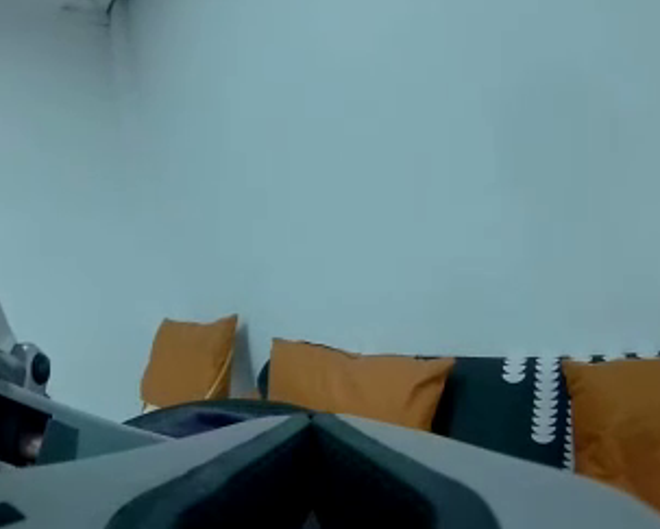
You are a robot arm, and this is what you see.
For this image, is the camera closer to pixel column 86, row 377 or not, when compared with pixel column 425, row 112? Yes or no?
no
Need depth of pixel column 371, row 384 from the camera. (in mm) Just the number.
685
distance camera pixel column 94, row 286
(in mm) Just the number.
1468
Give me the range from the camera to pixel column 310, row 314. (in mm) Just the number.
1037
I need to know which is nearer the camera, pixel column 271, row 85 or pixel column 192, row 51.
pixel column 271, row 85
